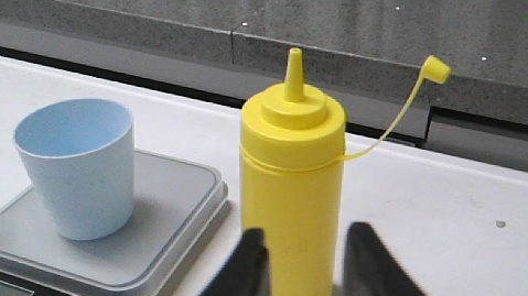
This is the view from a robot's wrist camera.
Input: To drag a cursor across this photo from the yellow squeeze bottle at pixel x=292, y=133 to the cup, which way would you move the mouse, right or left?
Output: Left.
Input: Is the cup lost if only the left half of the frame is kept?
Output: No.
